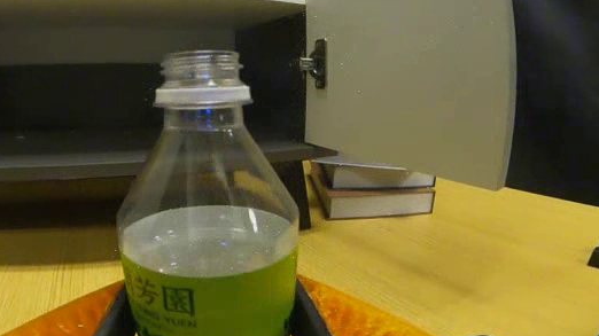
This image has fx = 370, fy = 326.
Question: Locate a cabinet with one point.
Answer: <107, 4>

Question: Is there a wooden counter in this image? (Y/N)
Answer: Y

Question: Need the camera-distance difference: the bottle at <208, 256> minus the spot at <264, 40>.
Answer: approximately -40.1cm

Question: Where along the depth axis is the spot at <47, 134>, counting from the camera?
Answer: approximately 43.1cm

